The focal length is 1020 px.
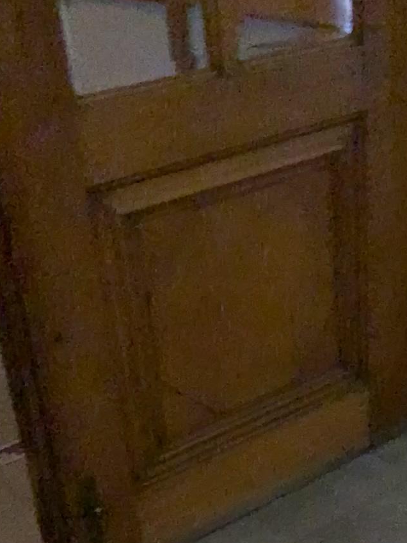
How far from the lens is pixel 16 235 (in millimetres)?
1906

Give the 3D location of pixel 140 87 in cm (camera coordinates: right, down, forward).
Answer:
(-12, -35, 204)

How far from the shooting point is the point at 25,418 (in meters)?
2.04

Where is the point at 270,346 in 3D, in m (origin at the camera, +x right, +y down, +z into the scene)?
(0.16, 0.18, 2.39)

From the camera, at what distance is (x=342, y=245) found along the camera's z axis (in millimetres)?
2458

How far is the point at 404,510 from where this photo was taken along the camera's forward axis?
95.2 inches

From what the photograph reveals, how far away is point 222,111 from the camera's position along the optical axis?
6.97ft

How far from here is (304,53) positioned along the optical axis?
2.24 metres

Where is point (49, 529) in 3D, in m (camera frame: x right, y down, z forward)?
(-0.33, 0.55, 2.18)

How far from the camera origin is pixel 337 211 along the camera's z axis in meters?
2.42

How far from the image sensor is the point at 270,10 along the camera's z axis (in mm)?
3616

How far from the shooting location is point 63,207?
1978 millimetres
